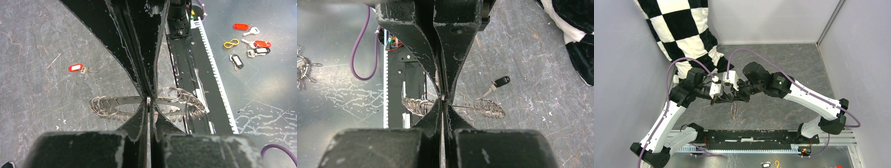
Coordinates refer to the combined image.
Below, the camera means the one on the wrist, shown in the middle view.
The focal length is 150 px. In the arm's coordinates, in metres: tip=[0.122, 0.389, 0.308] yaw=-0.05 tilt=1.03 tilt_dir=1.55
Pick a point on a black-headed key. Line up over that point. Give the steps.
Black-headed key: at (497, 85)
Spot straight below the gripper: (449, 104)
Offset right in the image ≈ 0.139 m
Offset up in the image ≈ 0.055 m
Image right, in the arm's axes = (cos(yaw), sin(yaw)) = (cos(-0.05), sin(-0.05)) = (0.999, -0.050)
Image up, in the arm's axes = (-sin(yaw), cos(yaw)) = (0.050, 0.999)
Move = offset right · image right + offset up · image up = 0.139 · (0.999, -0.050) + 0.055 · (0.050, 0.999) = (0.142, 0.048) m
Goal = tip + move = (0.122, 0.389) + (0.142, 0.048) = (0.264, 0.437) m
Distance to move = √(0.142² + 0.048²) = 0.150 m
Lined up before the move (within 0.02 m)? 0.150 ≥ 0.02, so no
